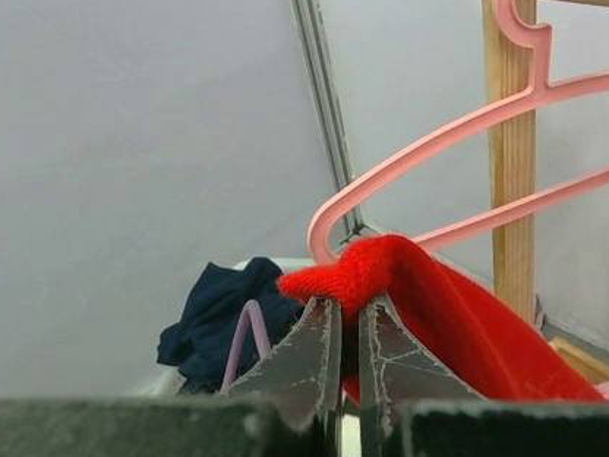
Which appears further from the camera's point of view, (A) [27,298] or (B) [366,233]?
(B) [366,233]

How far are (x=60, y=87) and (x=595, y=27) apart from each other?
2.155 feet

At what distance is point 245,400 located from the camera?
36mm

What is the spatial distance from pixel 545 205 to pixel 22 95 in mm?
643

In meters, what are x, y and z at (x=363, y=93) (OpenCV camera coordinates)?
(0.102, -0.229, 0.964)

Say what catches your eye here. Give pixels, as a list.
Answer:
- cloth [476, 333]

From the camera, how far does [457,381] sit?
8.1 centimetres

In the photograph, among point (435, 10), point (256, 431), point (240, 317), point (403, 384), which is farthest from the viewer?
point (435, 10)

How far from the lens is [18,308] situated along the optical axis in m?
0.842

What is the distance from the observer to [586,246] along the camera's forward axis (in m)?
0.728

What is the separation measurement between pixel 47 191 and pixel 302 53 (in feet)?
1.527

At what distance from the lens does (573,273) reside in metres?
0.771

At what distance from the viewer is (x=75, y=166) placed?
824 millimetres

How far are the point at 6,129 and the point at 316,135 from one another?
20.26 inches

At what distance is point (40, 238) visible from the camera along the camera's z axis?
2.714 ft

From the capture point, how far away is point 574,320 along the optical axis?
2.672ft

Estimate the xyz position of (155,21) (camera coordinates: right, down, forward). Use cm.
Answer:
(-20.7, -29.1, 82.5)
